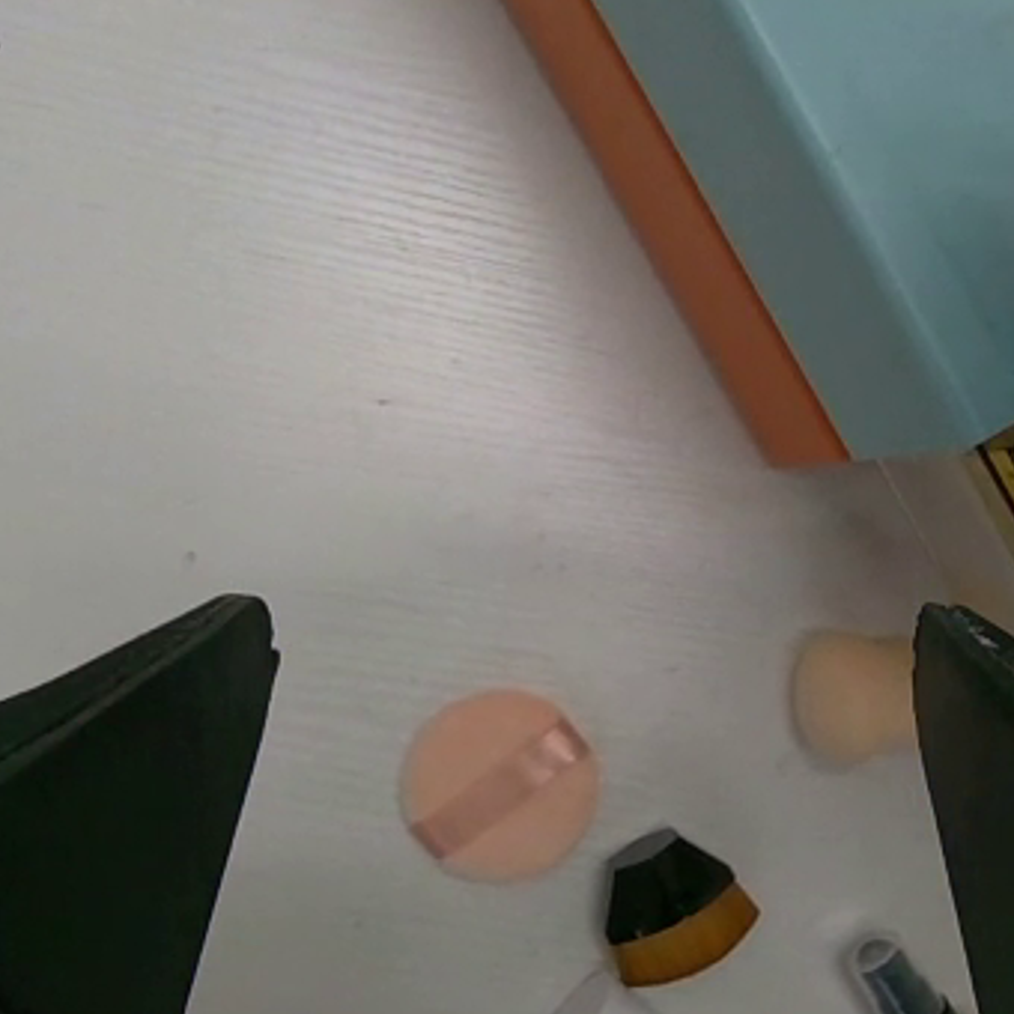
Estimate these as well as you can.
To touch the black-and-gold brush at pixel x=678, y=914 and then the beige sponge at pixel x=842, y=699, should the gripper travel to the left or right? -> Right
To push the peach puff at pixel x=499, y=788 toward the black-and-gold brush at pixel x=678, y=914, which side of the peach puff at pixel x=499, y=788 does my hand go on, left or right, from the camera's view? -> Left
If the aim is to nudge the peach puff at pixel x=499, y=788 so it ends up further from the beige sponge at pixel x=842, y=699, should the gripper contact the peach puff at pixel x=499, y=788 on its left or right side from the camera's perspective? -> Right
